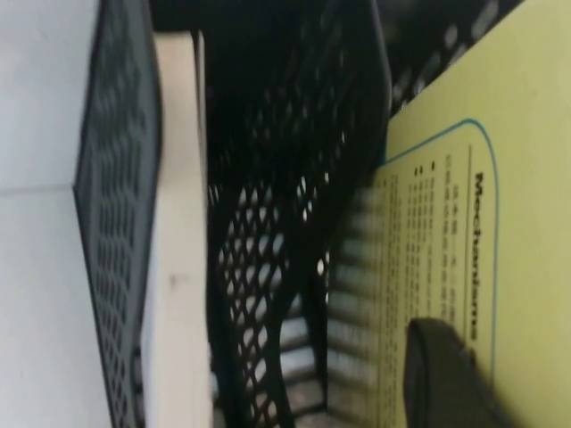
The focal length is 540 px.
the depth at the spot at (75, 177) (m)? 0.414 m
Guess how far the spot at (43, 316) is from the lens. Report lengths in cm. 39.1 cm
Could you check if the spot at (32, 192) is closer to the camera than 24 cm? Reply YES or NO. NO
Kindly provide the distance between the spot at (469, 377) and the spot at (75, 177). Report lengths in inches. 15.1 in
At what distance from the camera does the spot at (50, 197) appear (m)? 0.424 m
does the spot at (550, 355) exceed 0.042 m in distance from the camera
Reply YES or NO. YES
